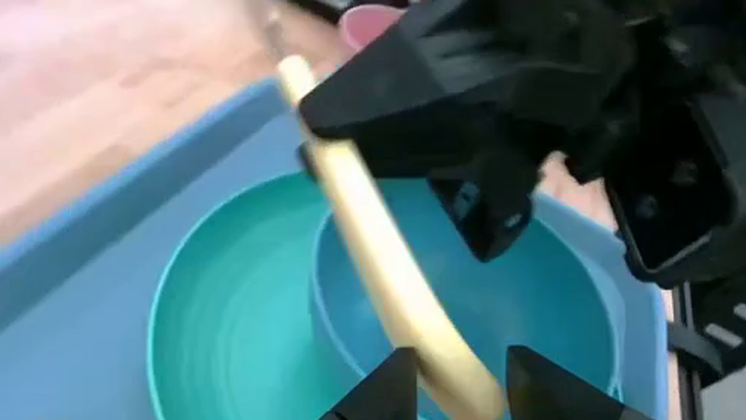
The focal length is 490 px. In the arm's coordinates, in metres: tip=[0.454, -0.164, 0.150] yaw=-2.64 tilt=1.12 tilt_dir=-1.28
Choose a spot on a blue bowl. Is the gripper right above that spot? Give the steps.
Blue bowl: pixel (536, 299)
Spot straight below the gripper: (457, 362)
Error right in the image ≈ 0.099 m
Error up in the image ≈ 0.112 m
Image right, in the arm's axes = (cos(yaw), sin(yaw)) = (cos(-2.64), sin(-2.64)) = (-0.877, -0.481)
Image up, in the arm's axes = (-sin(yaw), cos(yaw)) = (0.481, -0.877)
Move = error right × image right + error up × image up = 0.099 × (-0.877, -0.481) + 0.112 × (0.481, -0.877) = (-0.033, -0.146) m
Goal = tip + move = (0.454, -0.164) + (-0.033, -0.146) = (0.421, -0.310) m
Distance to move = √((-0.033)² + (-0.146)²) = 0.150 m
Lined up (within 0.02 m)? 0.150 ≥ 0.02, so no
